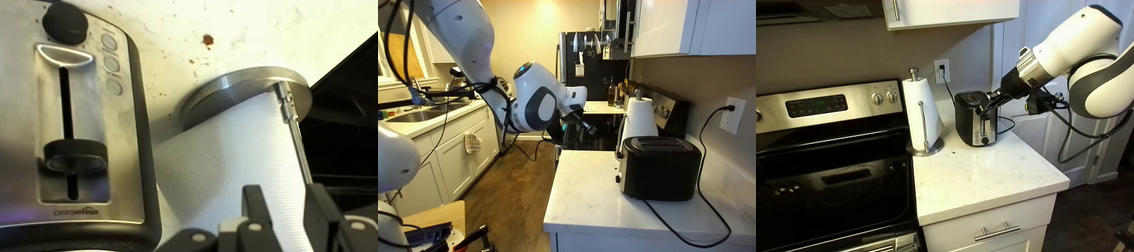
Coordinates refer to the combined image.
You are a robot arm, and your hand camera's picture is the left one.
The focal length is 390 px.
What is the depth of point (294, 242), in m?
0.383
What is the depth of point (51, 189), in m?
0.227
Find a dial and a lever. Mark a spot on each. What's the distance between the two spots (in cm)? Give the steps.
Dial: pixel (65, 23), depth ≈ 26.0 cm
Lever: pixel (76, 156), depth ≈ 21.9 cm
Gap in the image plane ≈ 9.4 cm
Depth gap = 26.0 − 21.9 = 4.1 cm
Total distance = √(gap in the image plane² + depth gap²) = √(9.4² + 4.1²) = 10.3 cm
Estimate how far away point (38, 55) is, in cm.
25.6
